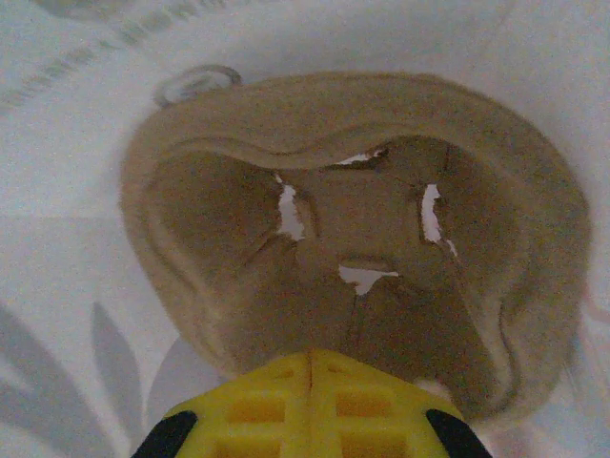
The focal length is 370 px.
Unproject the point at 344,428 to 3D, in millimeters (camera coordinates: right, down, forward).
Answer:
(6, 31, 58)

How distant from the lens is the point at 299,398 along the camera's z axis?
0.068m

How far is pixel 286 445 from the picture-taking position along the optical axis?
0.055 m

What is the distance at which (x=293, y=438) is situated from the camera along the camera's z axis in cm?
5.6

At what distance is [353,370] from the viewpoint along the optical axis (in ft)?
0.257

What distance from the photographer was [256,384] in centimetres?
7.3

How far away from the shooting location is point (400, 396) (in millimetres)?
68

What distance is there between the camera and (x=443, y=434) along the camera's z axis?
5.6 cm

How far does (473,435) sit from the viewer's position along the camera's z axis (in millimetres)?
56

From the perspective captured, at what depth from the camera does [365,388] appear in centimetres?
7.2

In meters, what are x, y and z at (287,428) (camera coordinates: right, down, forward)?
(-0.003, 0.032, 0.059)
